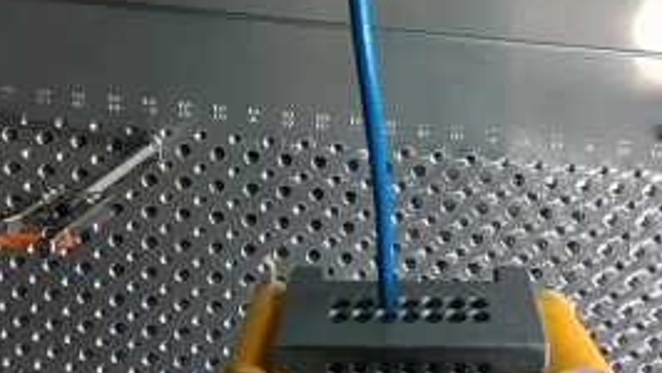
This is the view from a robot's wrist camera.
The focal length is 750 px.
(1) Determine whether the spot at pixel 506,165 is located at a distance greater than 68 centimetres from the camera.
Solution: no
(2) How far off is the spot at pixel 598,252 from whoever took this picture? Reply in plain English.
Solution: Roughly 45.2 centimetres.
(3) How far off is the spot at pixel 192,299 from whoever took this picture? Reply in plain English.
Solution: Roughly 48.1 centimetres.
(4) distance the spot at pixel 506,165 and the spot at pixel 192,299
Reply in plain English.
Solution: Roughly 21.3 centimetres in a straight line.
(5) How far off is the spot at pixel 235,312 from the spot at pixel 297,254? Reply in plain English.
Solution: They're about 5.6 centimetres apart.
